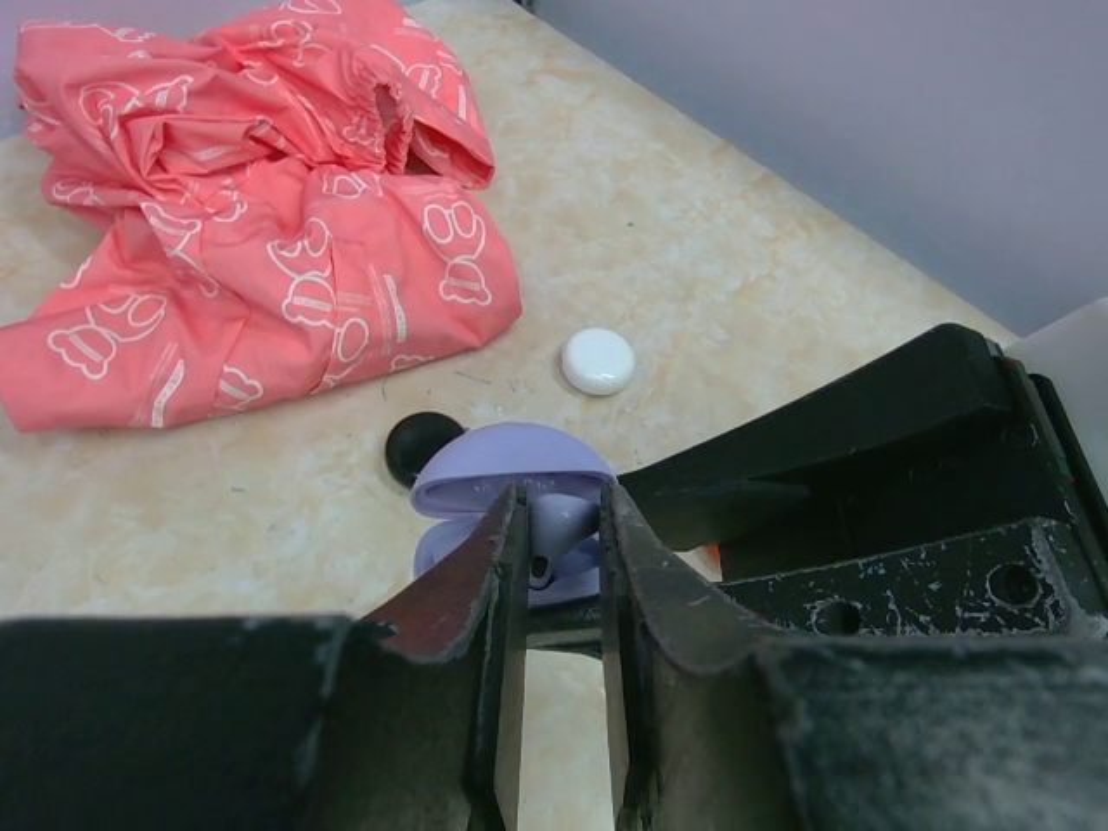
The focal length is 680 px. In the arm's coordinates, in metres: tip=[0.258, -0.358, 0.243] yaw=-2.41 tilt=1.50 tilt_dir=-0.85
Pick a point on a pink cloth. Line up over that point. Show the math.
Pink cloth: pixel (270, 165)
Spot straight below the gripper: (566, 504)
Gap right in the picture ≈ -0.170 m
Gap up in the picture ≈ 0.302 m
Picture right, in the arm's axes = (cos(yaw), sin(yaw)) = (cos(-2.41), sin(-2.41)) = (-0.744, -0.668)
Picture up, in the arm's axes = (-sin(yaw), cos(yaw)) = (0.668, -0.744)
Move = gap right × picture right + gap up × picture up = -0.170 × (-0.744, -0.668) + 0.302 × (0.668, -0.744) = (0.328, -0.111) m
New position = tip + move = (0.258, -0.358) + (0.328, -0.111) = (0.586, -0.469) m
Length of the move = √(0.328² + (-0.111)²) = 0.346 m
Lined up before the move (within 0.02 m)? 0.346 ≥ 0.02, so no
